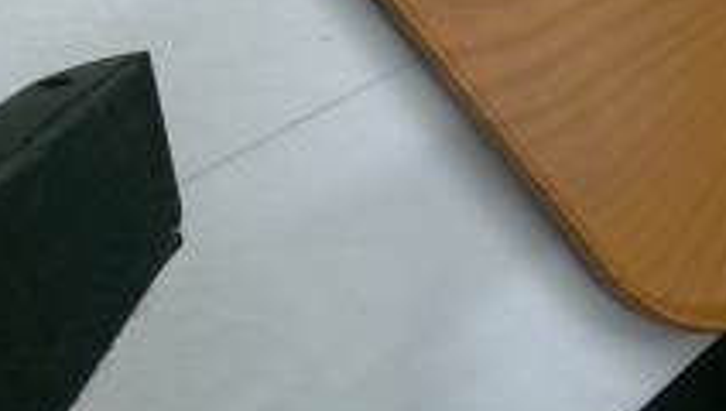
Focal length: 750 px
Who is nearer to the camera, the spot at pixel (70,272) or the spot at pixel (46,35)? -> the spot at pixel (70,272)
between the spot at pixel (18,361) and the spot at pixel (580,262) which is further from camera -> the spot at pixel (580,262)
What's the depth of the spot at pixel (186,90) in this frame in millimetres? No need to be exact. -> 194 mm
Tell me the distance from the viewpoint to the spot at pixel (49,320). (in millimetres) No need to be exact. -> 75 mm
